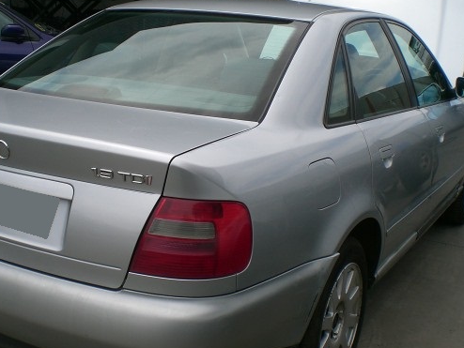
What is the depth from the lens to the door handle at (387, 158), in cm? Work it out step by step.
Edges: (384, 146), (390, 167)
True size across the view ≈ 8.4 cm
Size in the image = sqrt((390 - 384)^2 + (167 - 146)^2) = 22 px
Focal length ≈ 660 px
Distance = focal length * true size / size in the image = 660 * 8.4 / 22 = 252.0 cm
